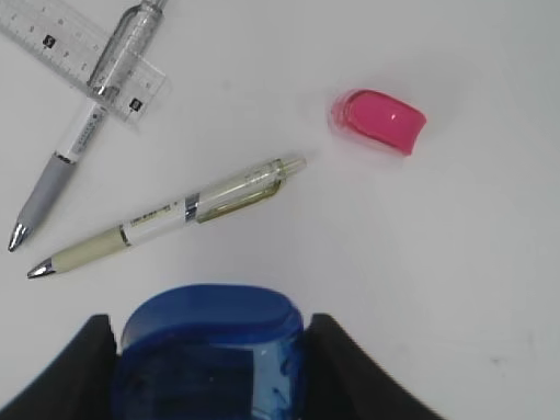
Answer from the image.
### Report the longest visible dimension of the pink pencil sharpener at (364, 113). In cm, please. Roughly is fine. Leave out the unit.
4

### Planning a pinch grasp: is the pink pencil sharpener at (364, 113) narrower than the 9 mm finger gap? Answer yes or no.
No.

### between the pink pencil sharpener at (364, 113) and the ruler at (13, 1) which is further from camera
ruler

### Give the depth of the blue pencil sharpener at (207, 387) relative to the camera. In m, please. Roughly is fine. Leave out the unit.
0.11

